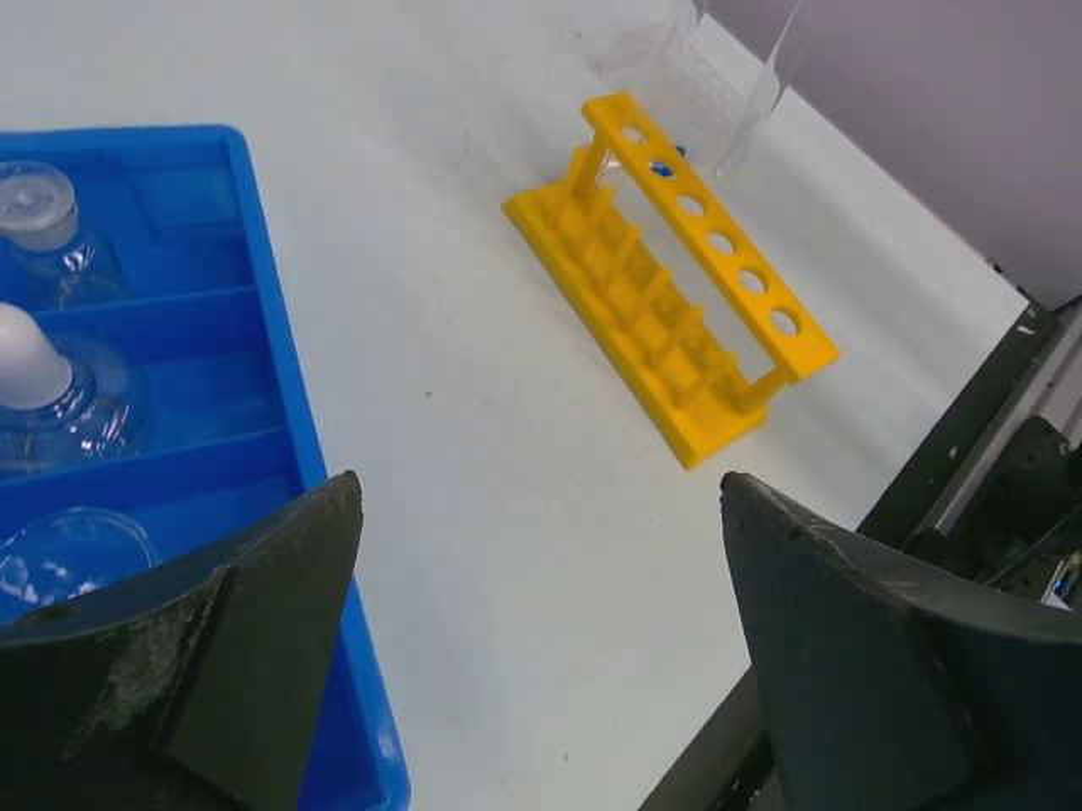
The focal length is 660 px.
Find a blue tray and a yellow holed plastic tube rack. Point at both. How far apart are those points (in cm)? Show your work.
Blue tray: at (171, 193), depth: about 35.6 cm
Yellow holed plastic tube rack: at (694, 389), depth: about 41.4 cm
Gap in the image plane: about 31.4 cm
Depth gap = 41.4 - 35.6 = 5.8 cm
Distance = sqrt(gap in the image plane^2 + depth gap^2) = sqrt(31.4^2 + 5.8^2) = 31.9 cm
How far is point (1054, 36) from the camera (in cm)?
57.1
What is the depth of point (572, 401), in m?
0.429
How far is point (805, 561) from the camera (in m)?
0.100
